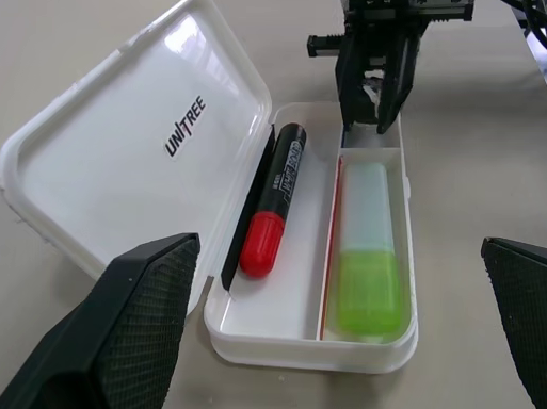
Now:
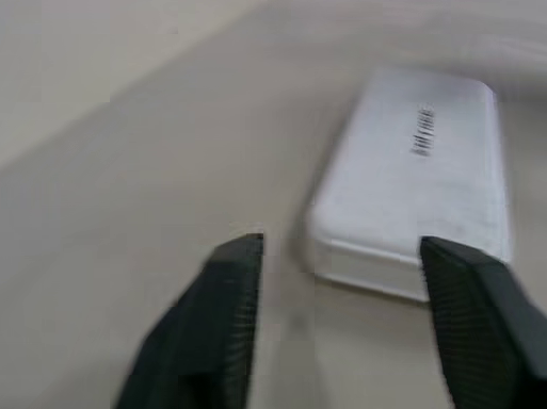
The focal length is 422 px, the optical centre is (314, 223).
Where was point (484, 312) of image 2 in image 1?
on the gripper
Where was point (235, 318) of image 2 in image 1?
on the gripper
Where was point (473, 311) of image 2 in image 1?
on the gripper
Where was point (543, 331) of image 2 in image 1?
on the gripper
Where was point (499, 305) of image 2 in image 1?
on the gripper
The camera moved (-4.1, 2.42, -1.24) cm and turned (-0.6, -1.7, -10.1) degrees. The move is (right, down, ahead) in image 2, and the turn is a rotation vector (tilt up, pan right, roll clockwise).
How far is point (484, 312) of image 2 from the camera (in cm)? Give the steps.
Match in image 1: it moves with the camera, so can't triangulate
Depth ≈ 6.8 cm
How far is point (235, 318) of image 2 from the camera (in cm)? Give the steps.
Match in image 1: it moves with the camera, so can't triangulate
Depth ≈ 6.7 cm
